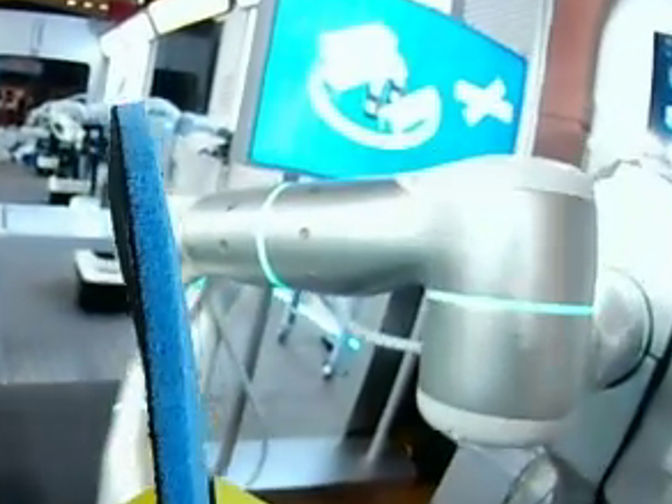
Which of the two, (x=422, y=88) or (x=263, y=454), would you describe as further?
(x=263, y=454)

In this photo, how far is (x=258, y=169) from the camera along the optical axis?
1.394 meters

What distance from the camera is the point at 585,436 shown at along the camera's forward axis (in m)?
0.483

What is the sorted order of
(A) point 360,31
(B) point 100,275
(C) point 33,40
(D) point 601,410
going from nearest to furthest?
(D) point 601,410
(A) point 360,31
(B) point 100,275
(C) point 33,40

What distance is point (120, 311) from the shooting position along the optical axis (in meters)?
2.888

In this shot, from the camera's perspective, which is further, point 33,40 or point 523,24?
point 33,40

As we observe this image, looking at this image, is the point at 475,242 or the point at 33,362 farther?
the point at 33,362

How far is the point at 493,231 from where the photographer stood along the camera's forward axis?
11.07 inches

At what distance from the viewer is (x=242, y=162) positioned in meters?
1.376

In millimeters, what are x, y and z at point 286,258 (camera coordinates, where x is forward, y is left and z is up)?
(390, 40, -6)

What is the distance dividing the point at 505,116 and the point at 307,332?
2.153m

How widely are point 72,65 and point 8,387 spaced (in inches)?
232.33

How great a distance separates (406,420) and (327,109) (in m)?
1.450

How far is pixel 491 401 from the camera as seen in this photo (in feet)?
0.920

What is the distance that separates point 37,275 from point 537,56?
3.717 meters

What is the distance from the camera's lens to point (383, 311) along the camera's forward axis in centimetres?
205.7

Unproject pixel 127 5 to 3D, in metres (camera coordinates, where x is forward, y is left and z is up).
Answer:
(5.439, 2.503, 3.346)

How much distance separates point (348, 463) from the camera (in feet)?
6.459

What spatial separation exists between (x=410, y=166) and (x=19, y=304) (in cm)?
258.5

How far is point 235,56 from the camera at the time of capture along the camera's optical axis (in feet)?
17.631

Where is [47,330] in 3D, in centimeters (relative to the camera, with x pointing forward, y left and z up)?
(249.0, 169.1, -45.6)

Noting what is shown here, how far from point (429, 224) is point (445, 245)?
0.019 m

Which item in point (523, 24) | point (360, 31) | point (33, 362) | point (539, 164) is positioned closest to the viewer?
point (539, 164)
